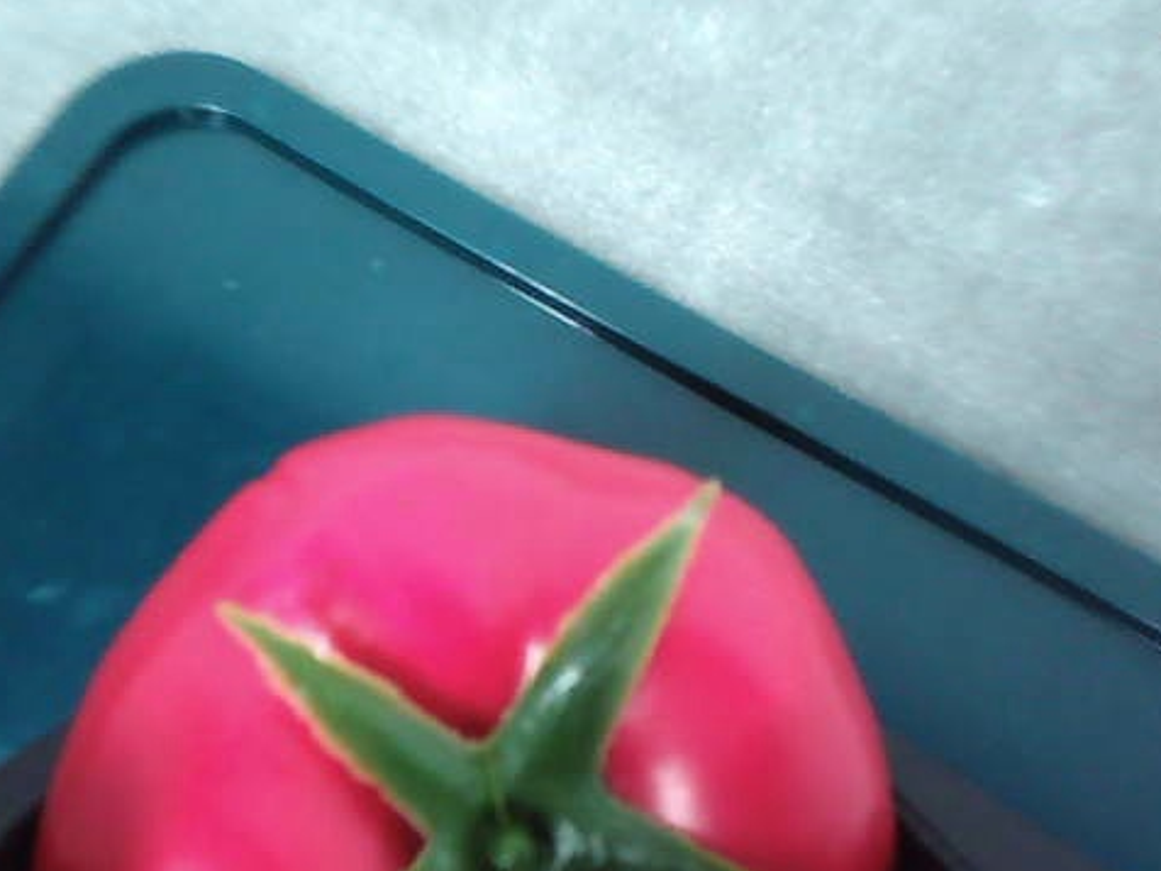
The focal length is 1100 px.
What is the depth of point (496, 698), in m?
0.08
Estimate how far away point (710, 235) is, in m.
0.19
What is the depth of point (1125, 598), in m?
0.17
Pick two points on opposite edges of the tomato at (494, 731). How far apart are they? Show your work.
Actual size ≈ 6.3 cm
Edges: (71, 731), (876, 731)
Apparent size = 876 - 71 = 805 px
